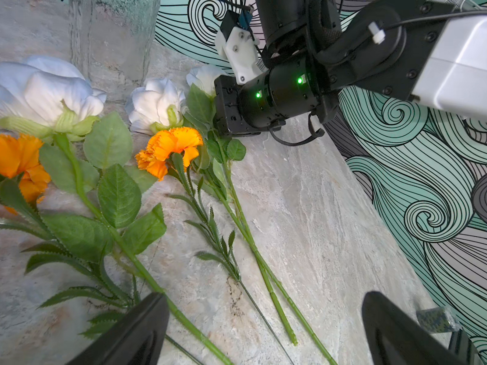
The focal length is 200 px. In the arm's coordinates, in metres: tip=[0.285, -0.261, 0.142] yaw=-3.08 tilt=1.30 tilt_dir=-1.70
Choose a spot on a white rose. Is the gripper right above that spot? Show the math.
White rose: at (155, 108)
Going straight down, the gripper lands at: (178, 345)
Gap right in the image ≈ -0.101 m
Gap up in the image ≈ 0.210 m
Image right, in the arm's axes = (cos(yaw), sin(yaw)) = (cos(-3.08), sin(-3.08)) = (-0.998, -0.062)
Image up, in the arm's axes = (-sin(yaw), cos(yaw)) = (0.062, -0.998)
Move = gap right × image right + gap up × image up = -0.101 × (-0.998, -0.062) + 0.210 × (0.062, -0.998) = (0.114, -0.203) m
New position = tip + move = (0.285, -0.261) + (0.114, -0.203) = (0.399, -0.464) m
Length of the move = √(0.114² + (-0.203)²) = 0.233 m
Lined up (within 0.02 m)? 0.233 ≥ 0.02, so no
